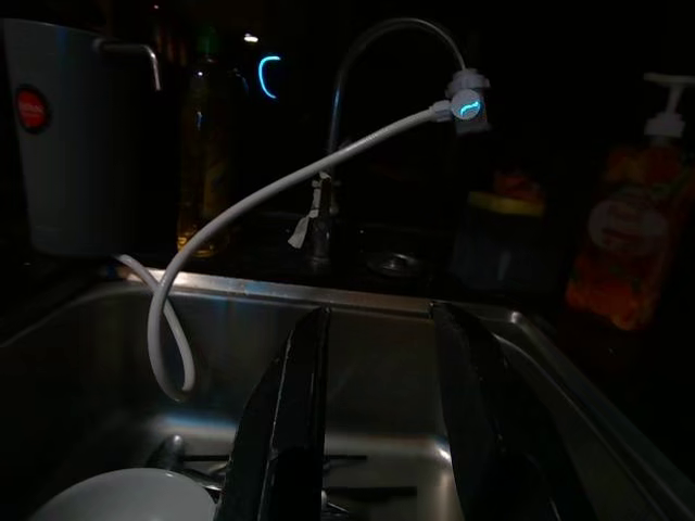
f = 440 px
> How far back from the lens is point <476, 114>, in mm? Roughly is fine.
433
> How far off is point <211, 185> from whoever took this picture, in mm? Roughly is fine.
542
> i need the depth for the tap at <337, 104>
Use mm. Roughly is fine.
523
> Kindly provide the distance between the tap at <337, 104> and point <601, 452>. Use mm. Roughly is fine.
434
